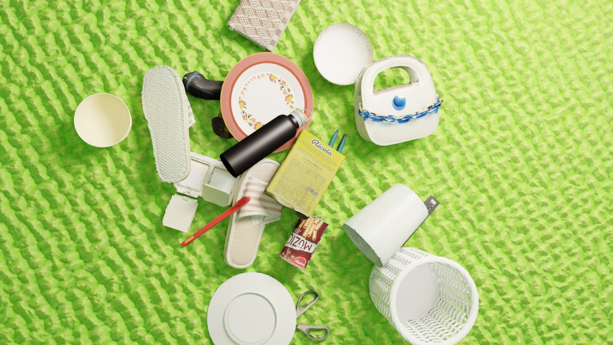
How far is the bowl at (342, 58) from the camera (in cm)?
104.9
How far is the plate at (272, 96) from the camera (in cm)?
102.3
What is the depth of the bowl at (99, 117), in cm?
98.5
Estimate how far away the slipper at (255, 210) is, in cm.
100.6
